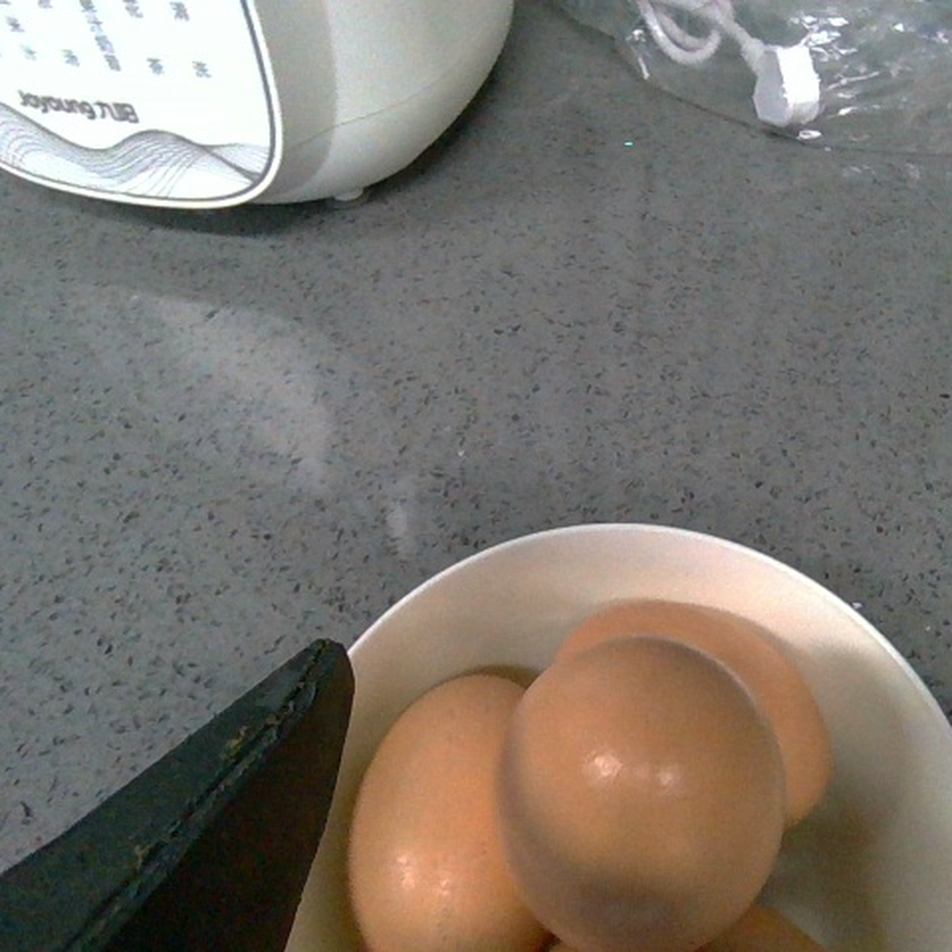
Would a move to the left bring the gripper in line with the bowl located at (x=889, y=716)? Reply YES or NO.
NO
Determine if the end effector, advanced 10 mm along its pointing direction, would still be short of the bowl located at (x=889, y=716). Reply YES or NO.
YES
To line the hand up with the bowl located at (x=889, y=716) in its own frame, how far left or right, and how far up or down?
right by 45 mm / down by 36 mm
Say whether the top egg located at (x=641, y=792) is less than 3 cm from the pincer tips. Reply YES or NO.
YES
